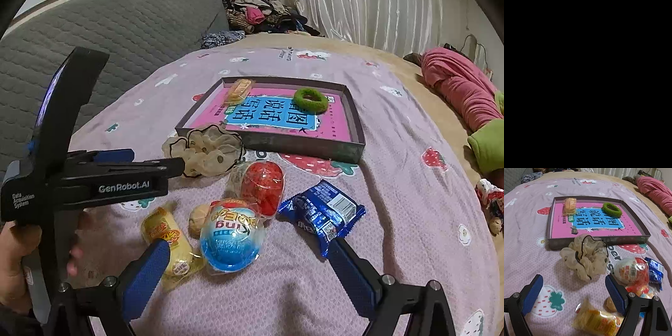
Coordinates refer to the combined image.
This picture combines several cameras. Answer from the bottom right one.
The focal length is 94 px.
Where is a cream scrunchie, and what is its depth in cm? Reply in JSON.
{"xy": [587, 255], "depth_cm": 17.0}
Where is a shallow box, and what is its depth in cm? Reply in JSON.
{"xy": [634, 214], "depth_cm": 29.0}
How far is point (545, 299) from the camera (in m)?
0.144
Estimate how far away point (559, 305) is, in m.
0.140
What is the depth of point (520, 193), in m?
0.422
